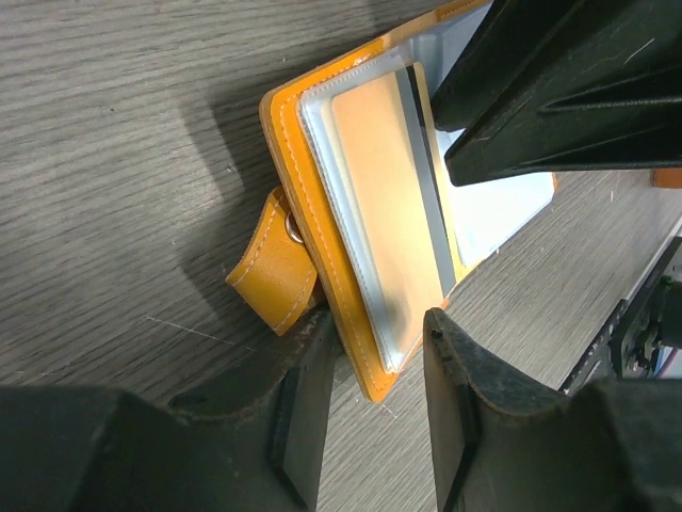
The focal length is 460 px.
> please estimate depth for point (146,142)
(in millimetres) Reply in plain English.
The estimated depth of point (146,142) from the camera is 110 millimetres.
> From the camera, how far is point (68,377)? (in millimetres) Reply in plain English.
The z-distance from the camera to point (68,377) is 106 millimetres.
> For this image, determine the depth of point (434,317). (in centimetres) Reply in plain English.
From the viewpoint of this photo, point (434,317) is 12.5 centimetres away.
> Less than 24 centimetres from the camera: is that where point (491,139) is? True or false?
true
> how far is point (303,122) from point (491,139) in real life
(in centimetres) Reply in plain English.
Between point (491,139) and point (303,122), the distance is 5.9 centimetres.
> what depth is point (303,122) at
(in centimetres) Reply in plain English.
The distance from the camera to point (303,122) is 11.4 centimetres.
